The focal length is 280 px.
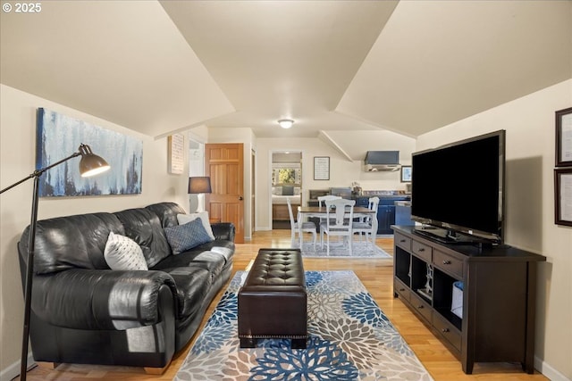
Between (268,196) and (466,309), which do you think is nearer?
(466,309)

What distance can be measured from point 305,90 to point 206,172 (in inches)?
122

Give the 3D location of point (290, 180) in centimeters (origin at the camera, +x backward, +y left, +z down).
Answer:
(-1055, -19, -38)

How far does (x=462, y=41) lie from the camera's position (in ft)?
5.85

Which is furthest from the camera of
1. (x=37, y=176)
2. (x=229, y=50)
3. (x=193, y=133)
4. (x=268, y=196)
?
(x=268, y=196)

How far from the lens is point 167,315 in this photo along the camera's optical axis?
5.86 feet

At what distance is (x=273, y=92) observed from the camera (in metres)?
3.49

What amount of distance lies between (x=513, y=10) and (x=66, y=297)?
9.80ft

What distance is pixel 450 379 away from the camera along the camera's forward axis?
1.77 m

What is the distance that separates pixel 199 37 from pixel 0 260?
6.66ft

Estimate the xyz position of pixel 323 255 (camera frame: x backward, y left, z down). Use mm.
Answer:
(-4691, -631, 1109)

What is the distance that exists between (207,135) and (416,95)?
178 inches

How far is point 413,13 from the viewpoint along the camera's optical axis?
1.79 metres

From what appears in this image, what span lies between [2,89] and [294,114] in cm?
361

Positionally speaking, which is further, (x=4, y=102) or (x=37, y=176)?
(x=4, y=102)

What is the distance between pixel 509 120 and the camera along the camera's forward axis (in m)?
2.07

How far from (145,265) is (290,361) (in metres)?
1.36

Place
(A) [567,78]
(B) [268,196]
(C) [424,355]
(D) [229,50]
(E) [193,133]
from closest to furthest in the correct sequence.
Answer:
(A) [567,78] → (C) [424,355] → (D) [229,50] → (E) [193,133] → (B) [268,196]

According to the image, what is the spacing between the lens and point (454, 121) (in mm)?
2777

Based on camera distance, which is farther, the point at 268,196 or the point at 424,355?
the point at 268,196

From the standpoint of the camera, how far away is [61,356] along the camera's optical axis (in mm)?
1795

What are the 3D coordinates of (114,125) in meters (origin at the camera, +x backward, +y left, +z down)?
(-2.94, 1.82, -0.69)

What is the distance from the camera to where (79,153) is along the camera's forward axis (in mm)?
1432
